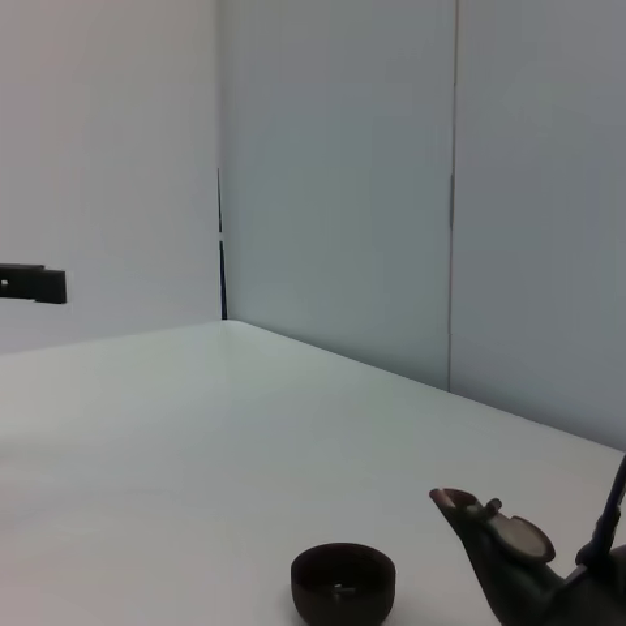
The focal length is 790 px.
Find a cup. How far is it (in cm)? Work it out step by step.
Pixel: (343, 581)
Edge pixels: (291, 584), (394, 584)
Size in pixels = 394 − 291 = 103 px
Real size ≈ 4.9 cm
Distance = focal length × real size / size in pixels = 790 × 4.9 / 103 = 37.6 cm
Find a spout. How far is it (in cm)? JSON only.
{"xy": [491, 537], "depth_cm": 25.8}
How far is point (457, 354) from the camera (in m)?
0.73
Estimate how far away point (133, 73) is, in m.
0.90
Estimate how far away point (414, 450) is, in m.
0.60
